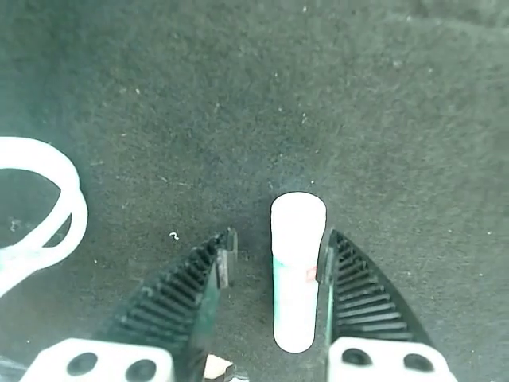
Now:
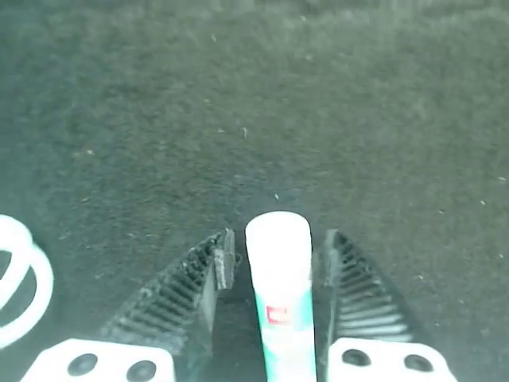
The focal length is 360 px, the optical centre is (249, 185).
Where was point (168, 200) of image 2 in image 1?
[206, 156]
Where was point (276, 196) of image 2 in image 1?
[311, 179]
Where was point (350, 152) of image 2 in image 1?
[397, 158]
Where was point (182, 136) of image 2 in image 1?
[237, 101]
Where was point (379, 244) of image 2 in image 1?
[390, 241]
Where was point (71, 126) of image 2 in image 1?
[123, 59]
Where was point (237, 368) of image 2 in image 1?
[230, 302]
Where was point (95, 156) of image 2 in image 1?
[141, 96]
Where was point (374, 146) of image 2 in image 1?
[422, 159]
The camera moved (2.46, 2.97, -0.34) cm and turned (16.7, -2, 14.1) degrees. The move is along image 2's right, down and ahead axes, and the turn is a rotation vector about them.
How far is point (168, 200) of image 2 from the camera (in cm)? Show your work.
In image 1: (206, 156)
Lens distortion: small
With the camera's turn undone = (206, 156) rotated by (-16.7, 2, -14.1) degrees = (225, 271)
Disparity in y = 271 - 200 = 71 px
Pixels from centre = 271 - 185 = 86 px
Depth = (focal length × move down - pixels from centre × move ahead) / disparity = (360 × 2.97 - 86 × (-0.34)) / 71 = (1069.2 - (-29.24)) / 71 = 1098.44 / 71 = 15.5 cm
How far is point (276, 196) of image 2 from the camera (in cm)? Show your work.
In image 1: (311, 179)
Lens distortion: small
With the camera's turn undone = (311, 179) rotated by (-16.7, 2, -14.1) degrees = (336, 268)
Disparity in y = 268 - 196 = 72 px
Pixels from centre = 268 - 185 = 83 px
Depth = (focal length × move down - pixels from centre × move ahead) / disparity = (360 × 2.97 - 83 × (-0.34)) / 72 = (1069.2 - (-28.22)) / 72 = 1097.42 / 72 = 15.2 cm
